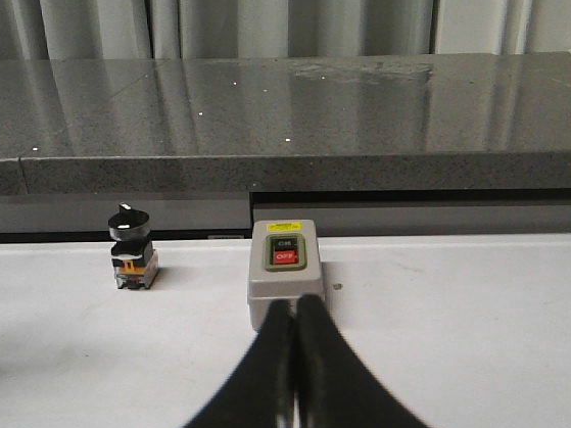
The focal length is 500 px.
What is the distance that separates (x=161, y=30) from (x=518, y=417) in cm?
94.8

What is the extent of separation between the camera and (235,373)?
0.082 meters

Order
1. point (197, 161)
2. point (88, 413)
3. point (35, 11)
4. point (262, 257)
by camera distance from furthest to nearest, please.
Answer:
point (35, 11)
point (197, 161)
point (262, 257)
point (88, 413)

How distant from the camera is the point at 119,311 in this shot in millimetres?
431

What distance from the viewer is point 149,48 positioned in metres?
1.050

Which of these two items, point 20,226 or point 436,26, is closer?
point 20,226

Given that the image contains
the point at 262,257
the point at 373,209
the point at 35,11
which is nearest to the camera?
the point at 262,257

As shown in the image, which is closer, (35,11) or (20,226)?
(20,226)

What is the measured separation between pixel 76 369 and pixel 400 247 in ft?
1.032

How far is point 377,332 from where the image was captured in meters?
0.398

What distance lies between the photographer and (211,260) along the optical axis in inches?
19.72

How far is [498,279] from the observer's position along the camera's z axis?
461 millimetres

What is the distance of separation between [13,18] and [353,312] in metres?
1.000

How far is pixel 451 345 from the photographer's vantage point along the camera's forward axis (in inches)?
15.05

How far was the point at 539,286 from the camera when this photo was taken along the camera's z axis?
449 mm

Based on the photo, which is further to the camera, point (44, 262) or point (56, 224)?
point (56, 224)

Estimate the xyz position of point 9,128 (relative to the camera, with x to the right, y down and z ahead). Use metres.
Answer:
(-0.325, -0.101, 0.599)

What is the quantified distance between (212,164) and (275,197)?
7.5 centimetres

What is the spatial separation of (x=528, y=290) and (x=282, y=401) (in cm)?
42.8

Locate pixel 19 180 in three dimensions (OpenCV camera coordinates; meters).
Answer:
(-0.262, -0.034, 0.503)

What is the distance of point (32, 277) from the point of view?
48.2 cm

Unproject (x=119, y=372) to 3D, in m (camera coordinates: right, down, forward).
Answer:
(-0.119, 0.113, 0.368)

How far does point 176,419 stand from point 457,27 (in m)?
0.977
